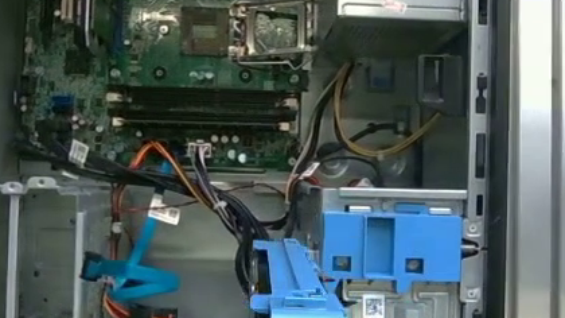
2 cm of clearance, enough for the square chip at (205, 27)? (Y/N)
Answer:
N
